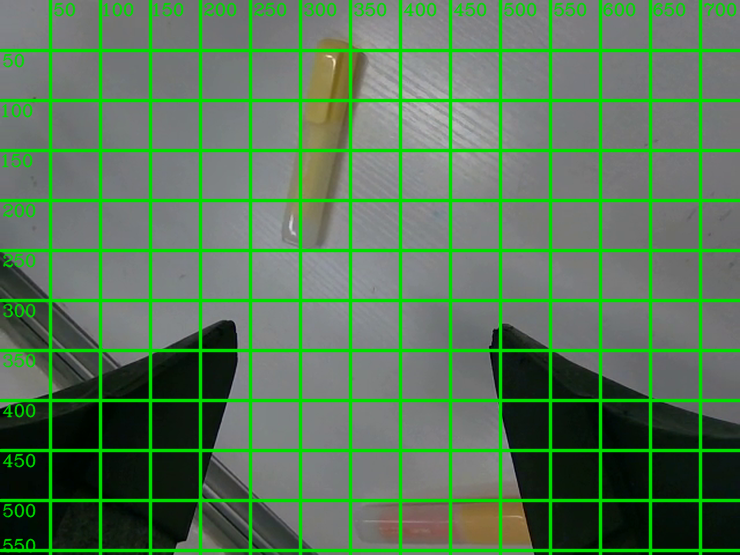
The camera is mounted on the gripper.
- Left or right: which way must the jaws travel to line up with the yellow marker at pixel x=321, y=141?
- Left.
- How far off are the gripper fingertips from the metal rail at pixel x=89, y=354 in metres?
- 0.343 m.
